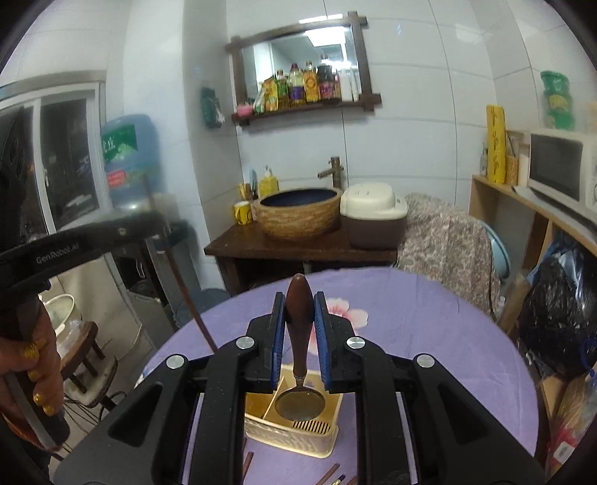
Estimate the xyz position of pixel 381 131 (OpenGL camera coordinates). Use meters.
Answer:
(0.402, 0.532, -0.981)

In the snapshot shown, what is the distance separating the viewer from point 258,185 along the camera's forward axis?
119.4cm

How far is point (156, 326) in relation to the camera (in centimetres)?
99.1

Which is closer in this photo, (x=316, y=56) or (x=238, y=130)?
(x=316, y=56)

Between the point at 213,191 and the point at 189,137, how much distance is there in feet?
0.94

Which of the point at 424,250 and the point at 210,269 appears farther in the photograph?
the point at 210,269

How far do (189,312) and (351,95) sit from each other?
1.24 metres

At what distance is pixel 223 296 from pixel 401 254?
31.61 inches

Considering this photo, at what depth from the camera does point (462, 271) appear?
67.1 cm

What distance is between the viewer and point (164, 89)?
28.87 inches

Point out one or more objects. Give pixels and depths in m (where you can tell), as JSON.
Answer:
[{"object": "purple flowered cloth", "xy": [429, 336], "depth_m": 0.376}, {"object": "spoon", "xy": [299, 399]}]

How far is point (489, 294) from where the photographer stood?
67.1 centimetres

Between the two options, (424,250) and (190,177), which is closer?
(424,250)

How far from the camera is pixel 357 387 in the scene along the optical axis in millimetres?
62

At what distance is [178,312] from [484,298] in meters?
1.33

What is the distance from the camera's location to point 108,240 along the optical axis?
9.1 centimetres

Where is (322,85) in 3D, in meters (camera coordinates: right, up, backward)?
(0.105, 0.698, -0.856)

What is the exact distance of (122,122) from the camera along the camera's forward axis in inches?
25.02
